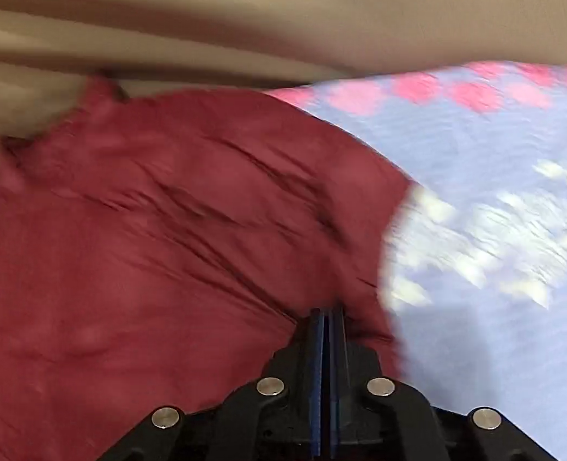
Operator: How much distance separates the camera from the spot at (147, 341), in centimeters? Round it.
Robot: Its depth is about 13 centimeters.
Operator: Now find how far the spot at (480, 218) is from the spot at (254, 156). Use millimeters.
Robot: About 125 millimeters apart.
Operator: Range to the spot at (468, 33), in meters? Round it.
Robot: Depth: 0.21 meters.
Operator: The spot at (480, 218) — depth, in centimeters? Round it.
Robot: Its depth is about 16 centimeters.
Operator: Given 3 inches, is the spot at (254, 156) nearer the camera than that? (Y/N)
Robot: N
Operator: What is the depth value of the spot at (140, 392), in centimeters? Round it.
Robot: That's 12 centimeters.
